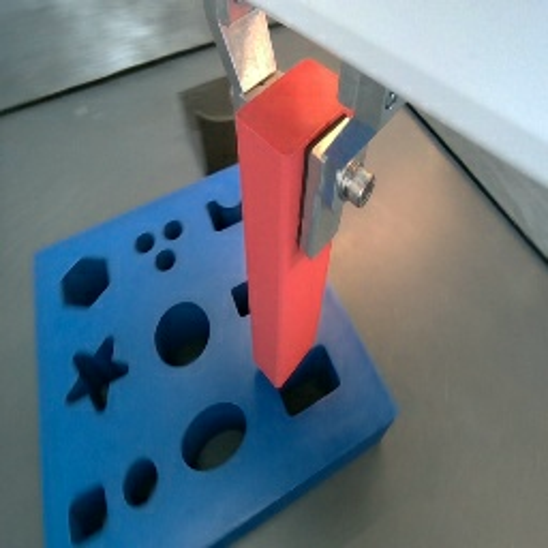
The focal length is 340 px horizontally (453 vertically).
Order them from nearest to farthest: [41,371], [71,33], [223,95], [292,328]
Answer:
[292,328] → [41,371] → [223,95] → [71,33]

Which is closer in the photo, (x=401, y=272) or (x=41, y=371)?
(x=41, y=371)

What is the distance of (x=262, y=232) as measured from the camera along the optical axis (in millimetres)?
145

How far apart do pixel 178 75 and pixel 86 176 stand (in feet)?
0.63

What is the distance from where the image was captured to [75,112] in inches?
18.93

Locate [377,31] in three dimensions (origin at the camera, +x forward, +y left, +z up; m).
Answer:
(0.070, -0.023, 0.039)

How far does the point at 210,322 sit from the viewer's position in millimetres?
268

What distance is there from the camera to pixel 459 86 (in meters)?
0.06

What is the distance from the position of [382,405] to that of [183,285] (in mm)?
171

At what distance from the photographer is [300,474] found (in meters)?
0.22

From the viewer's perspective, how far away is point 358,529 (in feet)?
0.80

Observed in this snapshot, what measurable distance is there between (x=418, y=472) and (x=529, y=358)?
0.453 ft

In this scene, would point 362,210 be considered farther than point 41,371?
Yes

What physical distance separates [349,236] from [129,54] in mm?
420

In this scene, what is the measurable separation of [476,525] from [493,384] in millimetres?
92

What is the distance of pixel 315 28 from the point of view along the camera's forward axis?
0.259ft

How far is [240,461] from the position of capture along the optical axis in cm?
22.1

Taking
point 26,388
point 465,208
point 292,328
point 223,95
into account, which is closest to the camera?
point 292,328

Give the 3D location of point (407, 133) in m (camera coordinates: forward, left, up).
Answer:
(0.441, -0.185, 0.142)

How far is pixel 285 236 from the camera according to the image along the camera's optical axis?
0.452 ft

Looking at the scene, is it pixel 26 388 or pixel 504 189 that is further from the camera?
pixel 504 189

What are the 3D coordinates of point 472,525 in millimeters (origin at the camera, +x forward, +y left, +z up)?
(245, -151, -138)

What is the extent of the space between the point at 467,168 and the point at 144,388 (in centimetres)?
40.5
